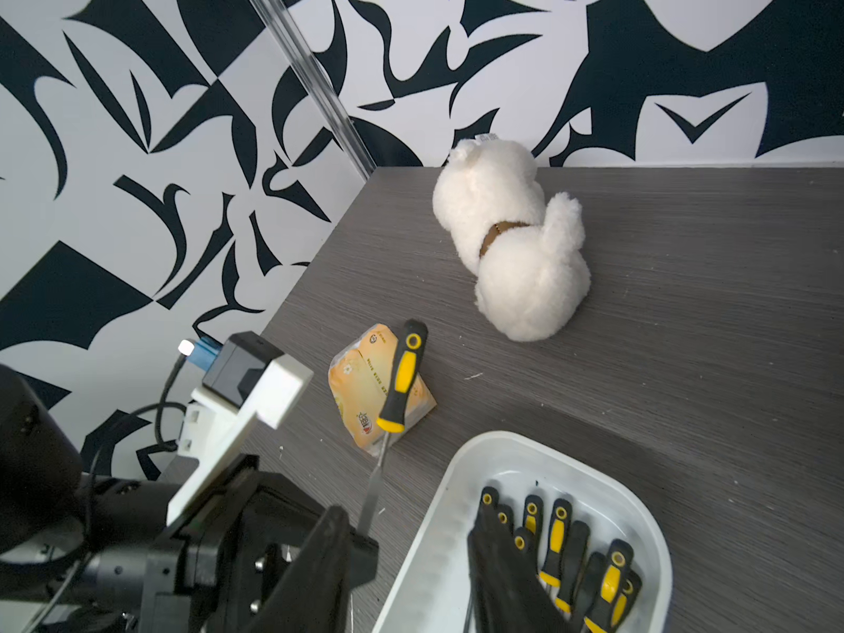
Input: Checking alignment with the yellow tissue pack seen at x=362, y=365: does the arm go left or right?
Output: Left, judging by the image.
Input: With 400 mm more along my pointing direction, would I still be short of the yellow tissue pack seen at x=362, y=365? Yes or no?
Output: No.
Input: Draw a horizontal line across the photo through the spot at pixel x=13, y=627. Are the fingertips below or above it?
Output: In the photo, the fingertips are above the spot at pixel x=13, y=627.
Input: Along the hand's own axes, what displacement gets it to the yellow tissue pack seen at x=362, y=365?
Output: Move 72 mm left, 164 mm down and 318 mm forward.
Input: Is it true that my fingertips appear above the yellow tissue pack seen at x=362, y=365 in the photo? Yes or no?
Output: No.
